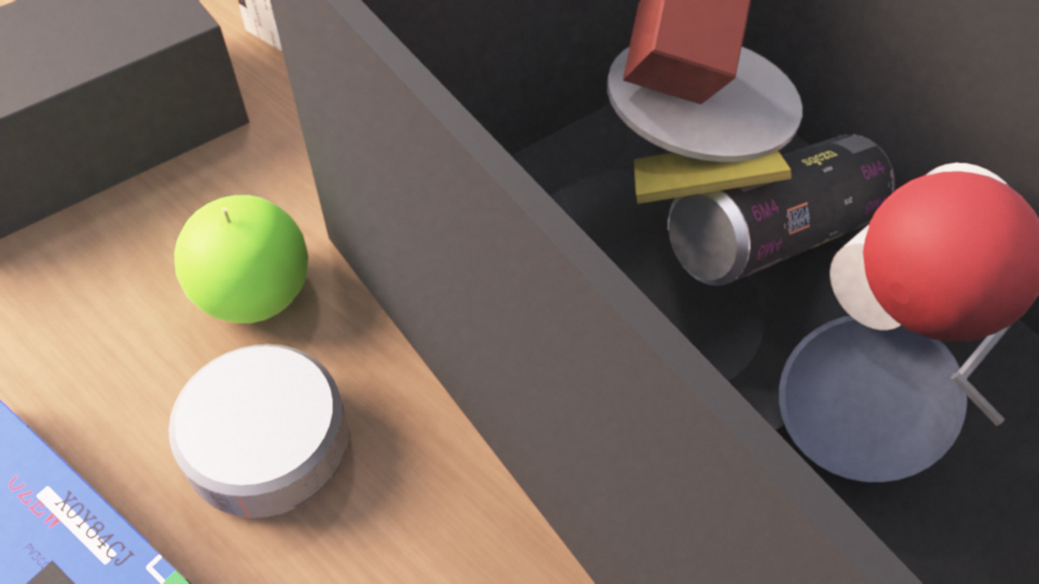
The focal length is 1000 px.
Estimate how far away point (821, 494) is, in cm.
27.4
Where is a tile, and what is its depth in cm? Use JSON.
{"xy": [701, 174], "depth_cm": 49.8}
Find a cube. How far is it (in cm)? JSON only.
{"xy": [686, 46], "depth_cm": 47.8}
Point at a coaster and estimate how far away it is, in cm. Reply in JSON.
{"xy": [720, 120], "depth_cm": 51.7}
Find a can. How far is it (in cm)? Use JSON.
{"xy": [260, 431], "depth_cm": 49.0}
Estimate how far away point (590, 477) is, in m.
0.409
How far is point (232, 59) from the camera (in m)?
0.694
